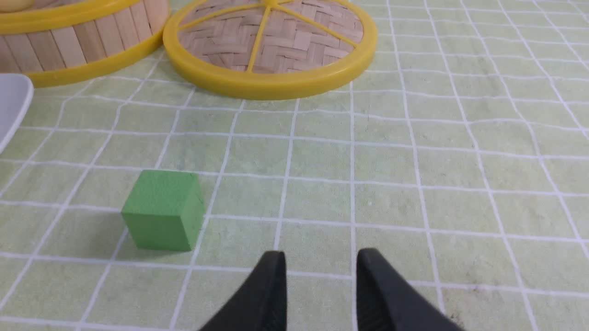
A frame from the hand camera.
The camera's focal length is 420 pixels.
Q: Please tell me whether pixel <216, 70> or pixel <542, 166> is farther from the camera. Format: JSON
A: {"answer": "pixel <216, 70>"}
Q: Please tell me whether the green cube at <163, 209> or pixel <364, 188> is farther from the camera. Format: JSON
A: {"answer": "pixel <364, 188>"}
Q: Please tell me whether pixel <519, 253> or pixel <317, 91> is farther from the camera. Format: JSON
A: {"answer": "pixel <317, 91>"}
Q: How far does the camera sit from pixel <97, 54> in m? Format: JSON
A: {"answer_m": 0.385}
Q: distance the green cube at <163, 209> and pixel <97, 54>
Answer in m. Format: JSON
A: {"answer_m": 0.228}
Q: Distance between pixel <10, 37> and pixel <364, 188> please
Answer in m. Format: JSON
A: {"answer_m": 0.318}
